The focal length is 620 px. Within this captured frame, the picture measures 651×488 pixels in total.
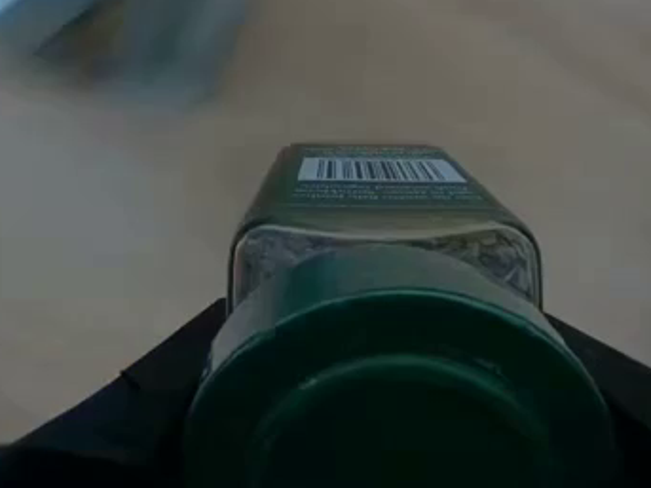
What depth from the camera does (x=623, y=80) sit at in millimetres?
171

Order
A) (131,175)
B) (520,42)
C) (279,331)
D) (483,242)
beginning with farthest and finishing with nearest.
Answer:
(131,175), (520,42), (483,242), (279,331)

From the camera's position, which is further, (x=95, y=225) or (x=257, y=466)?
(x=95, y=225)

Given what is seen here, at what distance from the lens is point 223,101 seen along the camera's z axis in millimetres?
176

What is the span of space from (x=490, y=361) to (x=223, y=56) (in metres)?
0.136

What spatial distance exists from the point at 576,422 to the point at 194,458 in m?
0.039

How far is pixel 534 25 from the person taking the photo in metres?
0.169

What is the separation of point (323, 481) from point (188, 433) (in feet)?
0.047

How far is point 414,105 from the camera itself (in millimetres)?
174

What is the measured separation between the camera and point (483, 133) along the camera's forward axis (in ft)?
0.574

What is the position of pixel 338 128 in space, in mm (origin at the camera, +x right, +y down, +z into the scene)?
(4, -33, 176)

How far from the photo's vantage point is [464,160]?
17.7 centimetres

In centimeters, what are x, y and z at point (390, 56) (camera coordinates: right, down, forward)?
(1.8, -5.3, 17.2)

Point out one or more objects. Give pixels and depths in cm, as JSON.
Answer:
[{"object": "green-lidded jar", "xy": [386, 346], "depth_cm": 6.2}]

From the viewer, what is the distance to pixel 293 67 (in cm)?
17.3

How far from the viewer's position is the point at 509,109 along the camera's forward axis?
17.3 centimetres

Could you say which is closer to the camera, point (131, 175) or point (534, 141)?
point (534, 141)

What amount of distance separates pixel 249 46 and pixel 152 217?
0.176 meters
